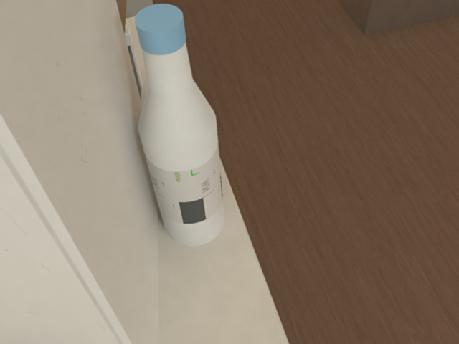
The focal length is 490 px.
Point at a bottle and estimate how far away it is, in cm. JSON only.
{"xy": [178, 132], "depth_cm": 34.8}
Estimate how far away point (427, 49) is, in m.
1.79
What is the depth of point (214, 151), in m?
0.39
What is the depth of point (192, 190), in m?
0.40
